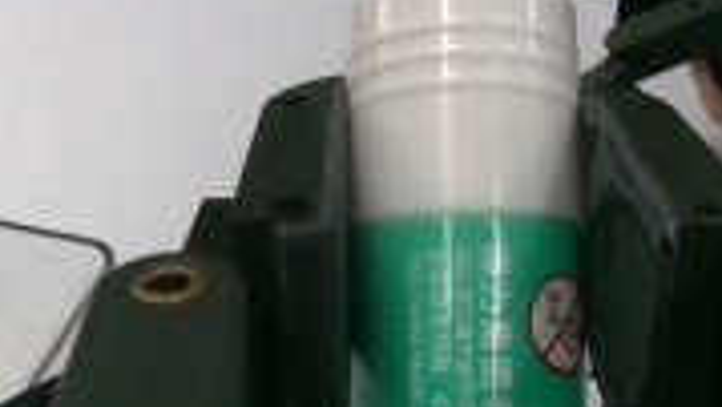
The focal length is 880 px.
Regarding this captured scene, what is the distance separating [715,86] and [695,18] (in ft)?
0.128

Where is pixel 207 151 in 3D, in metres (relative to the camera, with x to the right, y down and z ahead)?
(-0.060, -0.020, 0.351)

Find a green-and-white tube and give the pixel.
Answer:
[469,360]

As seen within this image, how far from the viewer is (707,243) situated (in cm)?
7.3

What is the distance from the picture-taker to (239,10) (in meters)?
0.423

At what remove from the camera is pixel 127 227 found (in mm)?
321

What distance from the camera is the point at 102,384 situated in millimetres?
64

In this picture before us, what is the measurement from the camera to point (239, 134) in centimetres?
35.7

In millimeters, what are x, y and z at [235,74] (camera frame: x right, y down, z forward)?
(-54, -56, 387)

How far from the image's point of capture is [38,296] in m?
0.299

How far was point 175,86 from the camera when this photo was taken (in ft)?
1.253

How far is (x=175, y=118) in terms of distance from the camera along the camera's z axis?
1.204 ft

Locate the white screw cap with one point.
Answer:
(465, 30)
